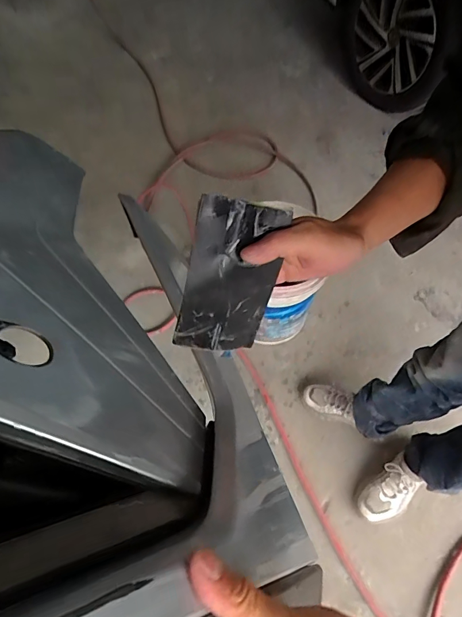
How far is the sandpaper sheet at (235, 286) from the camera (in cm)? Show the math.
Edge pixels: (247, 201), (219, 350)
Real span ≈ 12.8 cm
Span in pixels = √((247 - 219)² + (350 - 201)²) = 152 px
Focal length ≈ 390 px
Depth = focal length × real span / span in pixels = 390 × 12.8 / 152 = 32.8 cm
